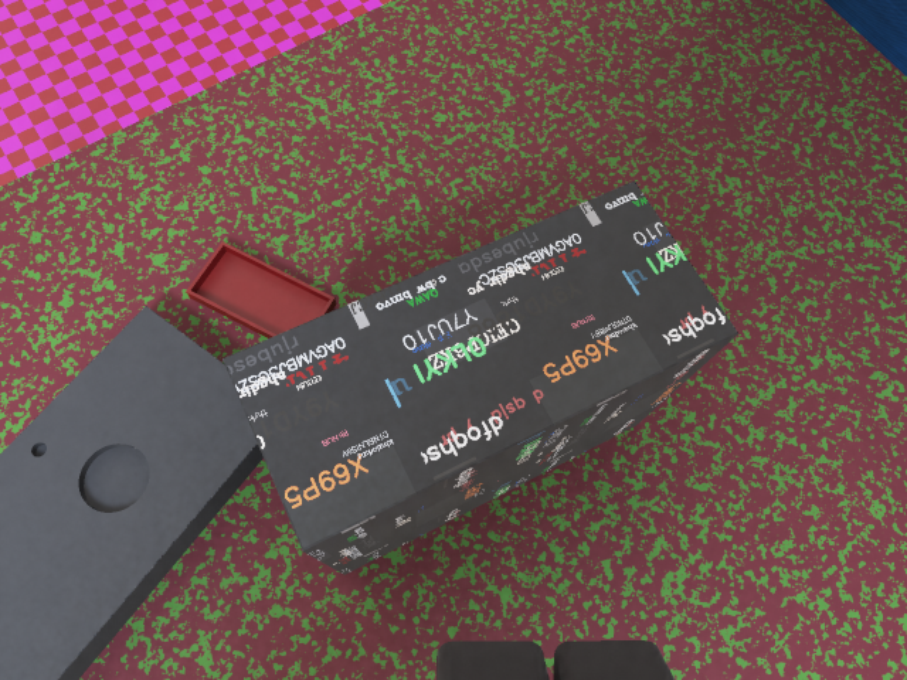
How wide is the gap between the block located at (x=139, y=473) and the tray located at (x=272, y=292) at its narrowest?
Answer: Approximately 2 cm.
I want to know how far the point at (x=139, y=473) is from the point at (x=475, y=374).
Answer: Approximately 22 cm.
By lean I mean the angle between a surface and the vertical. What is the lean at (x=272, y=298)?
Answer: Approximately 90 degrees.
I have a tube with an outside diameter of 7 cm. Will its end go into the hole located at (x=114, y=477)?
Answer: No.
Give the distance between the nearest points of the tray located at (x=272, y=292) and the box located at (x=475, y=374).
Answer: Approximately 5 cm.
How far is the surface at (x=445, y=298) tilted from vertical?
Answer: Approximately 90 degrees.
